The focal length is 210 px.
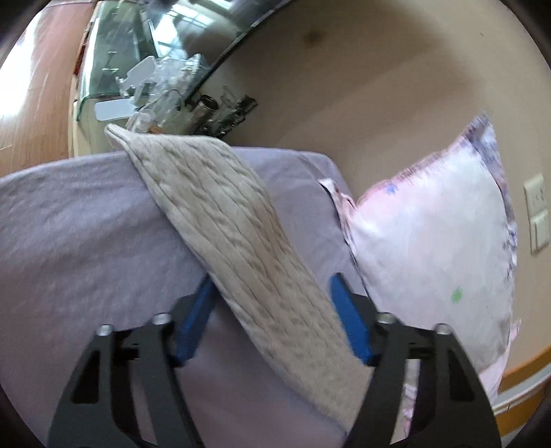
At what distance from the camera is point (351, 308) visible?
0.288 feet

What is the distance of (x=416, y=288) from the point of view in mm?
238

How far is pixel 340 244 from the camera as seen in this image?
0.874ft

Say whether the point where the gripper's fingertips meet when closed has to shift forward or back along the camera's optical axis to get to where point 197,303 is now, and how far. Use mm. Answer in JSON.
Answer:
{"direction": "back", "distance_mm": 43}

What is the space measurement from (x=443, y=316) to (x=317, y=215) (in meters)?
0.254

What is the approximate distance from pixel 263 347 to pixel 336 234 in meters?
0.187

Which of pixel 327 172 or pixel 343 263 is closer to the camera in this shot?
pixel 343 263

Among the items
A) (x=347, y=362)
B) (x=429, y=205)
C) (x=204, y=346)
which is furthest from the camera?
(x=429, y=205)

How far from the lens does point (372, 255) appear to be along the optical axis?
0.894ft

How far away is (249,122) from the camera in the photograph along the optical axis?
519mm

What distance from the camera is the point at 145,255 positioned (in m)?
0.094

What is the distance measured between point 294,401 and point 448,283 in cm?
25.8

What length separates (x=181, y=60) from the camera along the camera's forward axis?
0.327m

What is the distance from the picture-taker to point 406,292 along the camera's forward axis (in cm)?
24.6

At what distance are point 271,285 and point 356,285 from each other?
0.171 m

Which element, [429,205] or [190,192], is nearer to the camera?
[190,192]

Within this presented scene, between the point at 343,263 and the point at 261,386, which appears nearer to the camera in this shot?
the point at 261,386

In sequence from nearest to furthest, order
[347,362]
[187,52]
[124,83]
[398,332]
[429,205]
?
[398,332] < [347,362] < [429,205] < [124,83] < [187,52]

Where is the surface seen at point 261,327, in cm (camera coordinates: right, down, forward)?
(-0.8, 6.3, 12.1)

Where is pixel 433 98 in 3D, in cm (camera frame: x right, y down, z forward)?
(32.9, -26.2, 28.3)

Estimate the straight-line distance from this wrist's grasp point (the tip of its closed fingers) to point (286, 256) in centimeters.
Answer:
4.1

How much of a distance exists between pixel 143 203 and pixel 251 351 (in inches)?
4.34

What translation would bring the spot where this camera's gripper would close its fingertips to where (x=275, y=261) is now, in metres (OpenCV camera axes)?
(0.001, -0.008, 0.024)

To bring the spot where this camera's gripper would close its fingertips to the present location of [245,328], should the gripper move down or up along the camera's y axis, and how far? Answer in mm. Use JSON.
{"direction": "down", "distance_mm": 26}

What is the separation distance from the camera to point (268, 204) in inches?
6.48

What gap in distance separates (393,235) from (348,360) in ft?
0.564

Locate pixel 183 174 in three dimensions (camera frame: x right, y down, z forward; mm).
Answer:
(-55, -30, 118)
